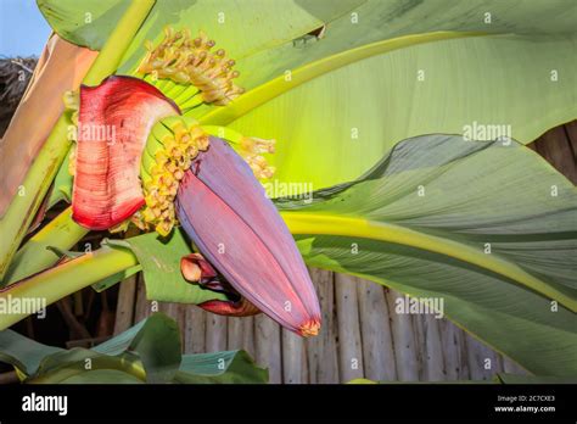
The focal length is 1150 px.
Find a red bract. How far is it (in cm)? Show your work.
Pixel: (245, 238)
Edges: (196, 160), (308, 333)
Size in the image = √((308 - 196)² + (333 - 160)²) = 206 px
Real size ≈ 19.8 cm
Distance = focal length · real size / size in the image = 1150 · 19.8 / 206 = 110.5 cm
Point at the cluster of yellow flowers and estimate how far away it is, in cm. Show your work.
Pixel: (167, 173)
Edges: (147, 228), (185, 124)
Size in the image = √((185 - 147)² + (228 - 124)²) = 111 px
Real size ≈ 10.7 cm
Distance = focal length · real size / size in the image = 1150 · 10.7 / 111 = 110.9 cm
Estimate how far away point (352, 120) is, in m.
1.349
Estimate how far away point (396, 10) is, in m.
1.236
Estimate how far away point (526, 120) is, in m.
1.327
